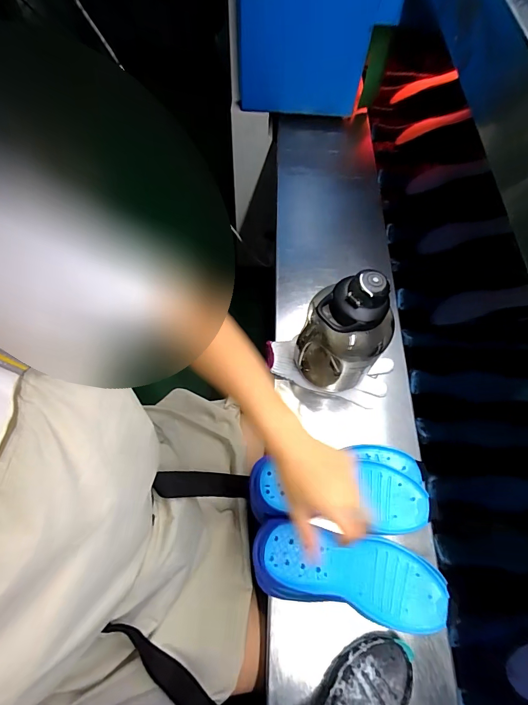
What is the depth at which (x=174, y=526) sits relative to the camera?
44.9cm

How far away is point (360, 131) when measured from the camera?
1.054 metres

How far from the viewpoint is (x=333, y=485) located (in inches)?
13.77

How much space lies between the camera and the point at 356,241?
0.848m

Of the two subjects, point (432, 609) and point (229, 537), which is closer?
point (432, 609)

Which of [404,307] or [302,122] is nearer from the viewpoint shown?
[404,307]

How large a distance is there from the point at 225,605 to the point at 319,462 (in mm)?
304

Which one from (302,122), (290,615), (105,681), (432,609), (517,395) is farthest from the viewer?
(302,122)

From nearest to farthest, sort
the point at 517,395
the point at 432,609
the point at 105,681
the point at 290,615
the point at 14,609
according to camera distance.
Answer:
the point at 14,609
the point at 105,681
the point at 432,609
the point at 290,615
the point at 517,395

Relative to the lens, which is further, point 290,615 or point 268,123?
point 268,123

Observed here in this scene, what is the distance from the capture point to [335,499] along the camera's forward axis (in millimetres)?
342

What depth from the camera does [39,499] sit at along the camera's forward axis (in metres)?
0.199

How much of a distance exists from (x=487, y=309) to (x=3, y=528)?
0.830 meters

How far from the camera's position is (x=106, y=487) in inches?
9.95

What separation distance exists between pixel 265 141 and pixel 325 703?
1186 mm

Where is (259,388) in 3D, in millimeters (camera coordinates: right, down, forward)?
(-5, 35, 369)

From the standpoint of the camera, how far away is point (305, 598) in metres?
0.475

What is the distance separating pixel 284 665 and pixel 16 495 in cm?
58.5

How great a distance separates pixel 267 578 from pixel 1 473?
374 millimetres

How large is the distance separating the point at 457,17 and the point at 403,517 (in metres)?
0.739

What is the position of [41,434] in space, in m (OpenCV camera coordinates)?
(-0.121, 0.045, 0.203)

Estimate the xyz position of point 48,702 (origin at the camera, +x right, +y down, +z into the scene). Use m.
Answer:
(-0.230, 0.373, 0.397)

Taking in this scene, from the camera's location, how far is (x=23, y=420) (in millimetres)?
194
